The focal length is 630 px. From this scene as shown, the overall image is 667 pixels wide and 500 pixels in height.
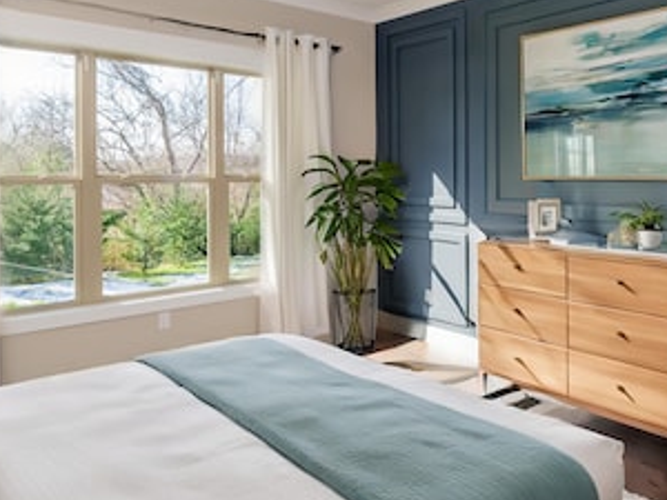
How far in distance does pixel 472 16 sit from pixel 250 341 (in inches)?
107

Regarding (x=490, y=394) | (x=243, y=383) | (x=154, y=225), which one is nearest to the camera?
(x=243, y=383)

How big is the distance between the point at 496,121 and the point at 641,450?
220 centimetres

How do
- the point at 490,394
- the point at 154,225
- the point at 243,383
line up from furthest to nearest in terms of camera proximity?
the point at 154,225 → the point at 490,394 → the point at 243,383

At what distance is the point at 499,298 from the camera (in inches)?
140

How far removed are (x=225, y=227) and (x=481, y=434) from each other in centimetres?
315

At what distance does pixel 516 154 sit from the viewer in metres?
4.01

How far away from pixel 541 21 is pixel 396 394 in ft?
8.77

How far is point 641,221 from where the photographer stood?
10.1ft

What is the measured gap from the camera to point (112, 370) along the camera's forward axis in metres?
2.72

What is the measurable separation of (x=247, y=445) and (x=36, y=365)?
2564 millimetres

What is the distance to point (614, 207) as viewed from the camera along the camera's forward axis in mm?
3425

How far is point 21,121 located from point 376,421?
3048mm

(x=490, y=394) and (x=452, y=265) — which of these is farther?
(x=452, y=265)

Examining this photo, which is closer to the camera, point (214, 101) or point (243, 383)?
point (243, 383)

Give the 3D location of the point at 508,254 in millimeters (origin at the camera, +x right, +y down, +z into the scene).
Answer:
(982, 26, 3454)

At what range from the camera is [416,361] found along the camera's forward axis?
14.9ft

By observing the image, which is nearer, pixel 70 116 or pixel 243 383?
pixel 243 383

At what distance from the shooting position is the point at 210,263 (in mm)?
4711

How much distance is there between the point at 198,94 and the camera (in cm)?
455

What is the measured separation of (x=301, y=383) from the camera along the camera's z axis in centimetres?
242

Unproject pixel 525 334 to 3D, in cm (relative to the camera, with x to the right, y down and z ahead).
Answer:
(106, 46, 341)

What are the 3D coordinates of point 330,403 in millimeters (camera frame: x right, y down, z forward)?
(6, 494, 2188)
